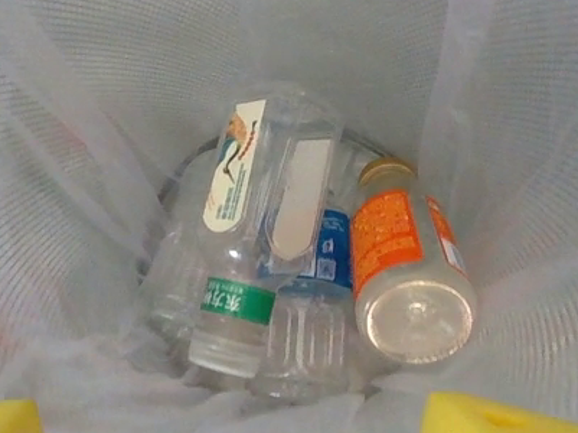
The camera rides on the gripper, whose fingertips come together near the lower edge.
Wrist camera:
The side of the gripper that the green-banded bottle seen at (244,240) is on is the right.
The gap from the gripper tips to the blue-label bottle seen at (317,296) is around 0.254 m.
The image puts the green-banded bottle seen at (244,240) at a depth of 0.310 m.
Moving straight along its axis, the tool tip reaches the level of the bin seen at (405,260) after 0.162 m.
The side offset from the fingertips to the bin seen at (405,260) works out to 0.085 m to the right.
